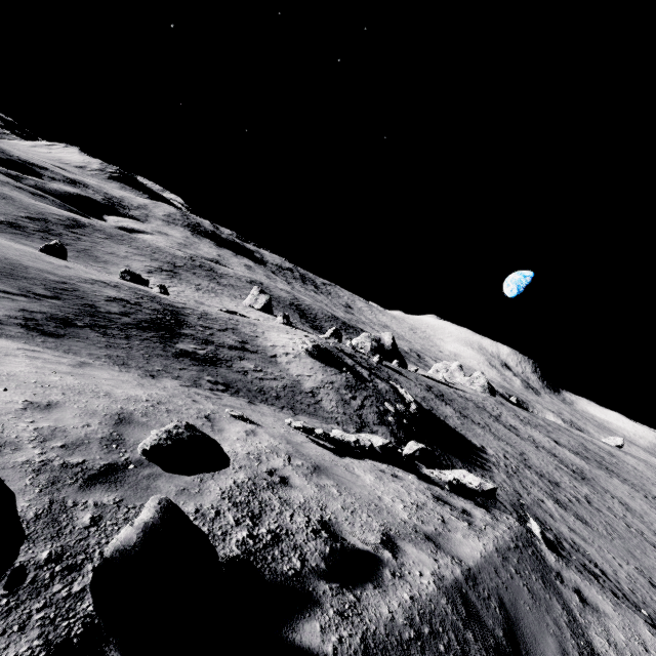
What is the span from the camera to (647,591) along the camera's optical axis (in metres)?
20.6

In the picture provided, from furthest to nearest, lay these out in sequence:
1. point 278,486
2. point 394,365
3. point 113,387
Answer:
point 394,365
point 113,387
point 278,486

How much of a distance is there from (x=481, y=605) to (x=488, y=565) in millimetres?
985

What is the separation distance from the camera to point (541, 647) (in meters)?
4.60

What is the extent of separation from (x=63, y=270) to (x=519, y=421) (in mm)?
80650

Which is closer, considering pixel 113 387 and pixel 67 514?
pixel 67 514

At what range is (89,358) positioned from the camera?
991cm

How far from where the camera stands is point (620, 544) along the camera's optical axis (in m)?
26.8

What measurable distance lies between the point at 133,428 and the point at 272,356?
19494mm

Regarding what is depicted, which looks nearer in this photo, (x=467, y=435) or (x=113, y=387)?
(x=113, y=387)

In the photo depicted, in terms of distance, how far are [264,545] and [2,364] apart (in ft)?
19.6

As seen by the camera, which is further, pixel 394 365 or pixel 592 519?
pixel 394 365

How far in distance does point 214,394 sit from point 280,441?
4570 millimetres

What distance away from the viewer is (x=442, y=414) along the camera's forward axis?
137ft

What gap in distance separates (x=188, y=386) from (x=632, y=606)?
2549cm

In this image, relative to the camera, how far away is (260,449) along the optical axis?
7172 mm

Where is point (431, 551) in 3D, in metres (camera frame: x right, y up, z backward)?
(1.68, -3.66, -5.36)

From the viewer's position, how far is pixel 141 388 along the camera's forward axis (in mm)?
8180

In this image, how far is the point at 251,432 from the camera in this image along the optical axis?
8133mm

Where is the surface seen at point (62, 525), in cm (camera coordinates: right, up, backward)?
(-259, -192, -320)

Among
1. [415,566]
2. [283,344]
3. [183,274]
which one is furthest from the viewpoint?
[183,274]

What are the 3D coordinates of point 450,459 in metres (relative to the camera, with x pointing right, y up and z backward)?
(9.73, -10.47, -26.06)

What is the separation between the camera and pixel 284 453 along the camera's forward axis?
743cm
